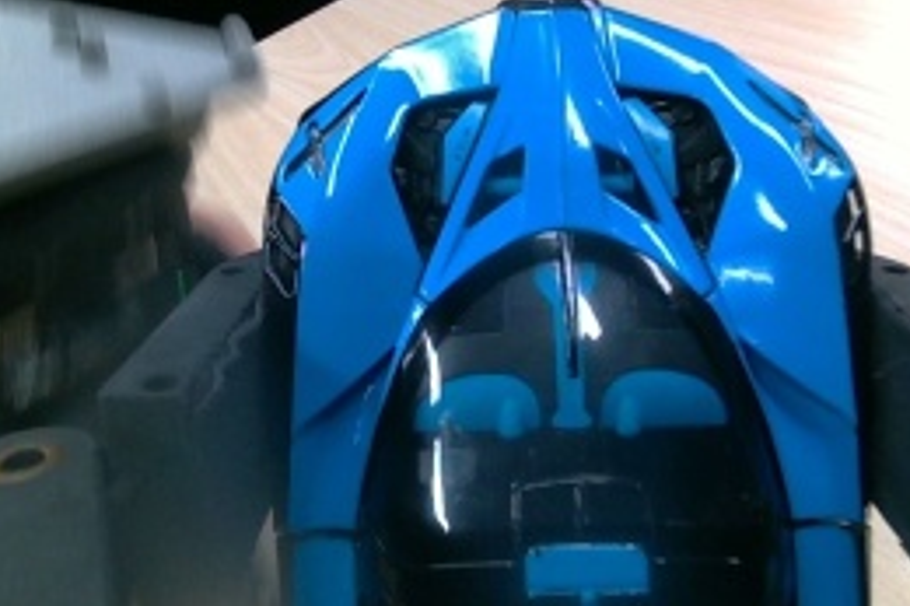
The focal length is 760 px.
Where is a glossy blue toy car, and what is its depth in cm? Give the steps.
Pixel: (565, 222)
Edge pixels: (295, 332), (848, 332)
Apparent size = 848 − 295 = 553 px
Actual size ≈ 5.4 cm
Distance from the camera = focal length × actual size ÷ apparent size = 760 × 5.4 ÷ 553 = 7.4 cm
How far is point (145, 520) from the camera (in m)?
0.062
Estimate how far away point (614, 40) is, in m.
0.081
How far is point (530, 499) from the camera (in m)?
0.069
